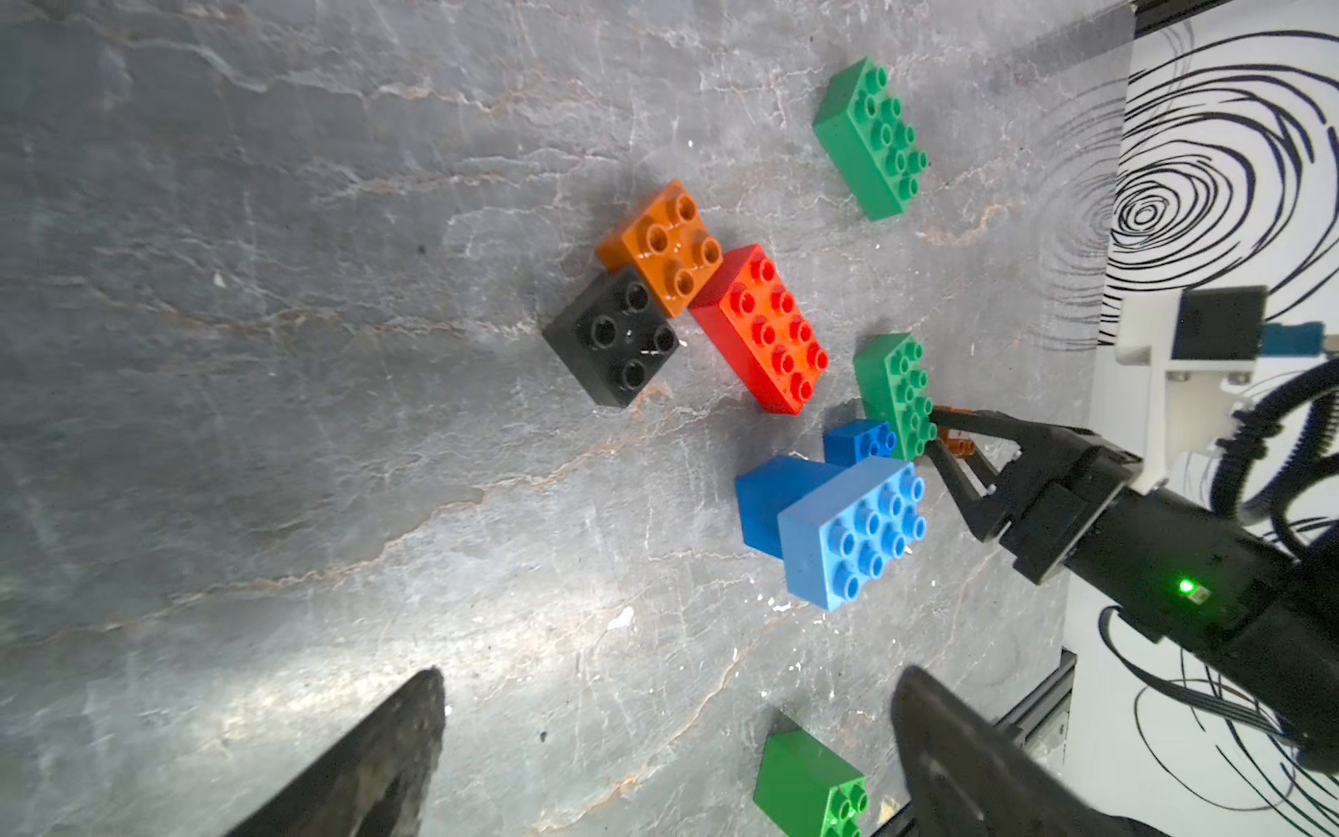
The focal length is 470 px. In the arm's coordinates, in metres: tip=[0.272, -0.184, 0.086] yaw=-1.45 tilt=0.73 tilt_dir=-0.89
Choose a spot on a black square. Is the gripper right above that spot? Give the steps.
Black square: pixel (615, 335)
Spot straight below the gripper: (522, 563)
Offset right in the picture ≈ 0.023 m
Offset up in the picture ≈ 0.070 m
Picture right, in the arm's axes = (cos(yaw), sin(yaw)) = (cos(-1.45), sin(-1.45)) = (0.121, -0.993)
Picture up, in the arm's axes = (-sin(yaw), cos(yaw)) = (0.993, 0.121)
Move = offset right × picture right + offset up × picture up = 0.023 × (0.121, -0.993) + 0.070 × (0.993, 0.121) = (0.072, -0.014) m
New position = tip + move = (0.272, -0.184) + (0.072, -0.014) = (0.344, -0.198) m
Length of the move = √(0.072² + (-0.014)²) = 0.073 m
Lined up (within 0.02 m)? 0.073 ≥ 0.02, so no
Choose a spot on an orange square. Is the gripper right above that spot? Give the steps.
Orange square: pixel (663, 247)
Spot straight below the gripper: (522, 563)
Offset right in the picture ≈ 0.042 m
Offset up in the picture ≈ 0.098 m
Picture right, in the arm's axes = (cos(yaw), sin(yaw)) = (cos(-1.45), sin(-1.45)) = (0.121, -0.993)
Picture up, in the arm's axes = (-sin(yaw), cos(yaw)) = (0.993, 0.121)
Move = offset right × picture right + offset up × picture up = 0.042 × (0.121, -0.993) + 0.098 × (0.993, 0.121) = (0.102, -0.030) m
New position = tip + move = (0.272, -0.184) + (0.102, -0.030) = (0.374, -0.214) m
Length of the move = √(0.102² + (-0.030)²) = 0.106 m
Lined up (within 0.02 m)? 0.106 ≥ 0.02, so no
